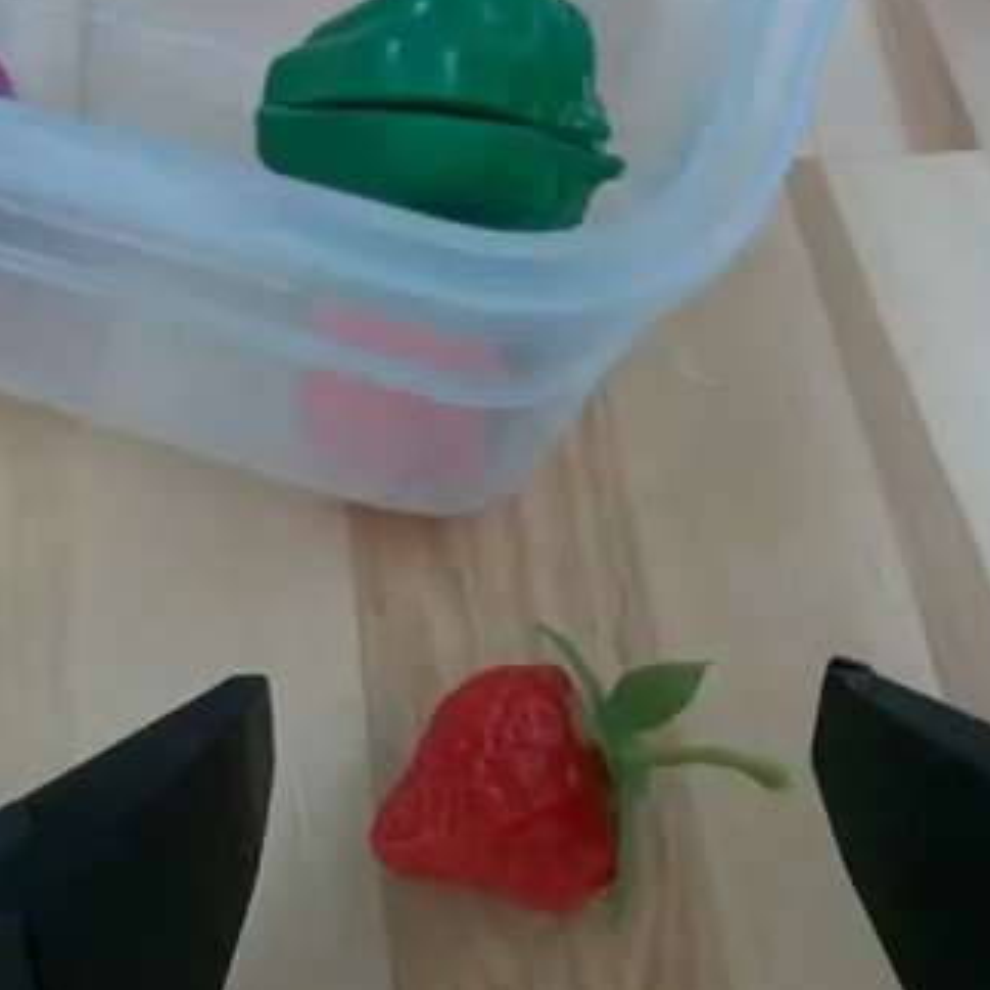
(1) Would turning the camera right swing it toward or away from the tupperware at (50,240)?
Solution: Away from
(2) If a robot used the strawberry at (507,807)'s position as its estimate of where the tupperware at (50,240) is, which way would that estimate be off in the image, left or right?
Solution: Right
